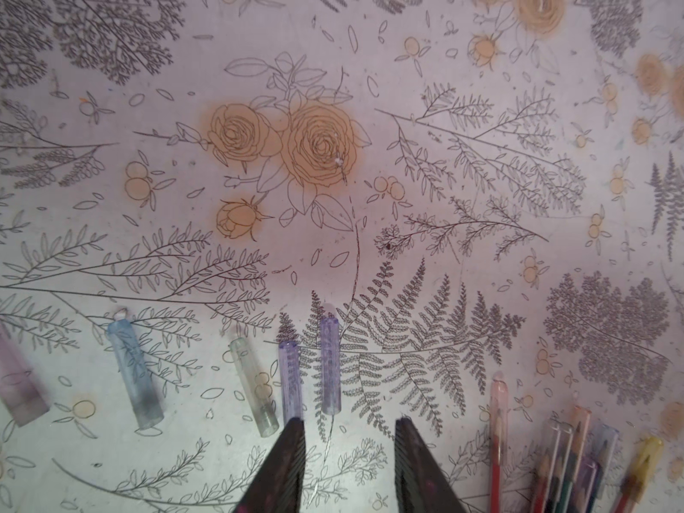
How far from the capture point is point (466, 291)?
171mm

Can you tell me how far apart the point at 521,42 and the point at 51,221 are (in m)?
0.266

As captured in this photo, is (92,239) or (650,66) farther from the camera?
(650,66)

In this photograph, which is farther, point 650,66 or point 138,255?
point 650,66

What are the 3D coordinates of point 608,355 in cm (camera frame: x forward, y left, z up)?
(19.5, -19.1, -6.6)

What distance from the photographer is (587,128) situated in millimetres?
189

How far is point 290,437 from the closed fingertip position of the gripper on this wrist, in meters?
0.022

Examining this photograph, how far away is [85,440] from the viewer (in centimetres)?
13.2

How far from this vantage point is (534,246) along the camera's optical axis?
18.1 centimetres

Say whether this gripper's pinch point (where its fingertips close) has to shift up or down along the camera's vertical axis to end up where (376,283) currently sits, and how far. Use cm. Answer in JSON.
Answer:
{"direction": "up", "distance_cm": 3.9}

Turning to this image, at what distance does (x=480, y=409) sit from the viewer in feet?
0.569

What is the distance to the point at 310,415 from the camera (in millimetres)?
152

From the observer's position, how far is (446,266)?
0.554 ft

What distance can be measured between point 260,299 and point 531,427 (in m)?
0.191

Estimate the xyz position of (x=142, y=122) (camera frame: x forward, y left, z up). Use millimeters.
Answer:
(136, 91, 57)

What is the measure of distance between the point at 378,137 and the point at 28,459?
0.216 meters

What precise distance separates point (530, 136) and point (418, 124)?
7.7 centimetres

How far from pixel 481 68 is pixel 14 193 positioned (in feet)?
0.787

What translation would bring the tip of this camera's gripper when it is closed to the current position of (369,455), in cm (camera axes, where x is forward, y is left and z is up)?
(6.5, -1.2, -5.2)

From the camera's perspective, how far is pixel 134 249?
5.35 inches

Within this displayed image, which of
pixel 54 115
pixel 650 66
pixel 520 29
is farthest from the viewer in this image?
pixel 650 66

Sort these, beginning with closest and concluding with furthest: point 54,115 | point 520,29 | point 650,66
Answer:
point 54,115, point 520,29, point 650,66

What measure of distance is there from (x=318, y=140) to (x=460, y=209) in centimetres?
9.1

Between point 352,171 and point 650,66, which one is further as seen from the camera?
point 650,66

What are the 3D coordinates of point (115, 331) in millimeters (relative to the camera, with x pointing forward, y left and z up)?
(132, 102, -32)

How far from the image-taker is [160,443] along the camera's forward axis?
5.42 inches

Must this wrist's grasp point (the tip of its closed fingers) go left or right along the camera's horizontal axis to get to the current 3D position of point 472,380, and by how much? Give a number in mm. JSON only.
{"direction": "right", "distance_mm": 77}
